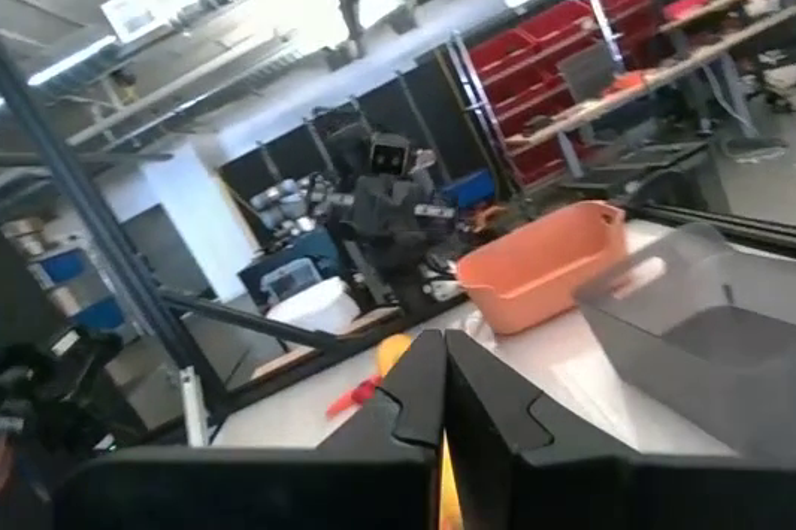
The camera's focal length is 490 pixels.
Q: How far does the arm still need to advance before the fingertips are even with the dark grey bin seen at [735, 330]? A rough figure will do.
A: about 26 centimetres
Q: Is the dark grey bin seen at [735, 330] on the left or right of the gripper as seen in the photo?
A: right
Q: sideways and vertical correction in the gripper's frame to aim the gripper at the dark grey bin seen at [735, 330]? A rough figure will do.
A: 27 centimetres to the right and 14 centimetres down
